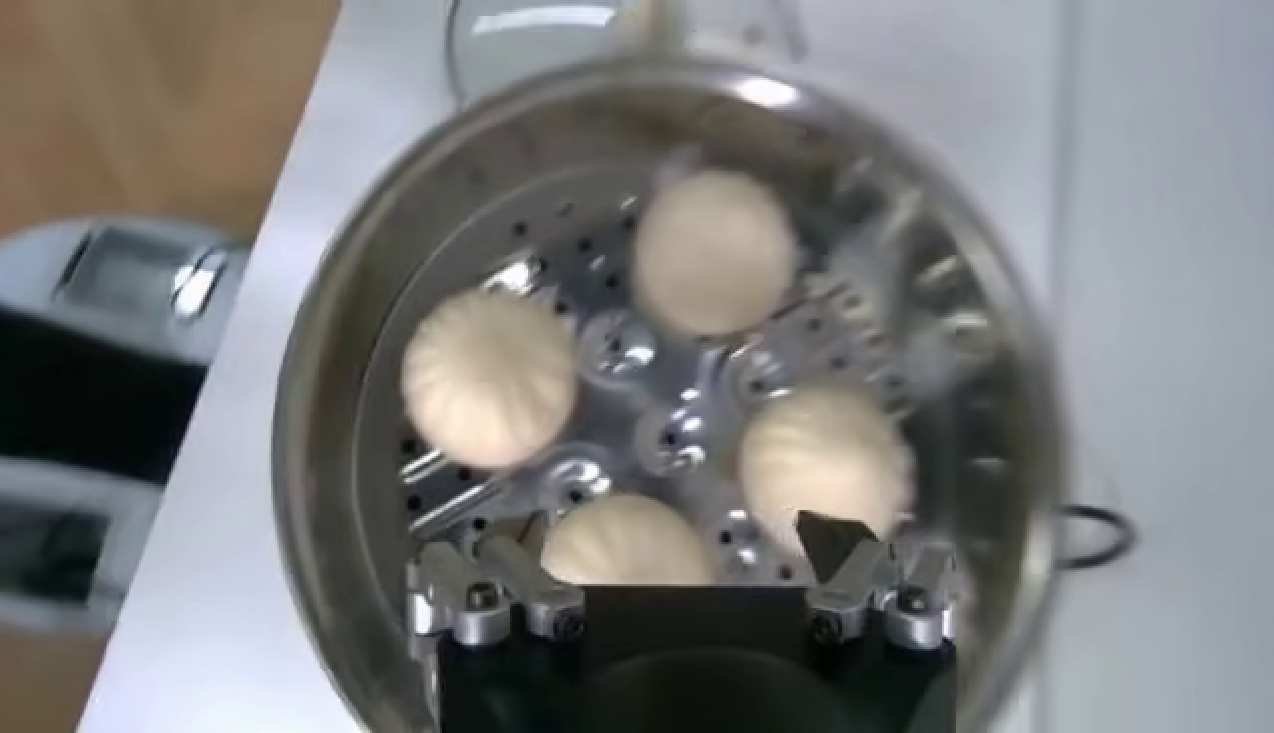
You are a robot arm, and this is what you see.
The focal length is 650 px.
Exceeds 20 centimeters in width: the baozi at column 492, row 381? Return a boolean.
false

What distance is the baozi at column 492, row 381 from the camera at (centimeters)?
26.2 centimeters

